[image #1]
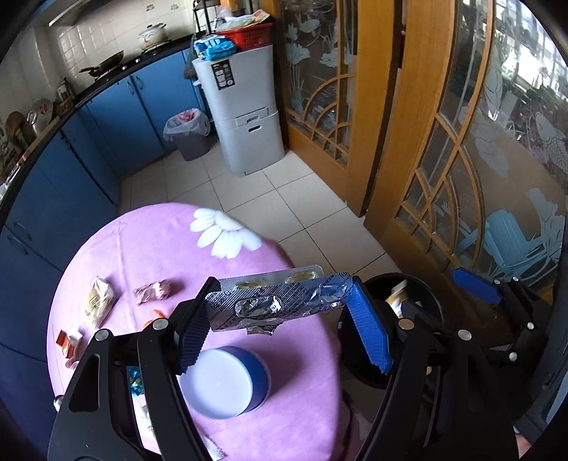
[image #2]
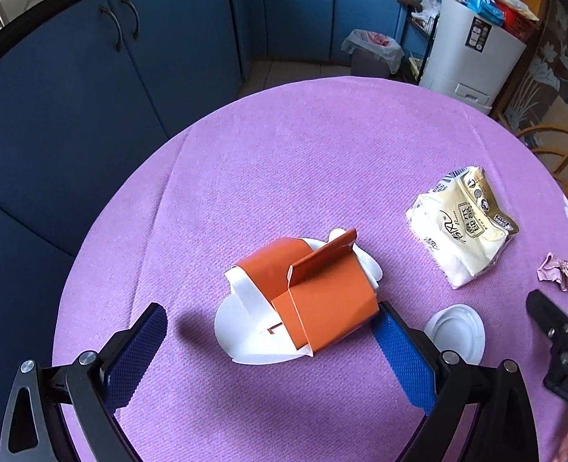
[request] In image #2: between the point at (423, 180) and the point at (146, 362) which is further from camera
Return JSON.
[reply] {"answer": "point at (423, 180)"}
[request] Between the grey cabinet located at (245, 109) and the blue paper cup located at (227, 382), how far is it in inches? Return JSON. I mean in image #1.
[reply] {"answer_in": 41.8}
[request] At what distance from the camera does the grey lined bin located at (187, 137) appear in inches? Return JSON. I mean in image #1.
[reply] {"answer_in": 48.8}
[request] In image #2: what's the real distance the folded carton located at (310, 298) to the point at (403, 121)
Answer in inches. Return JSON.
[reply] {"answer_in": 6.8}
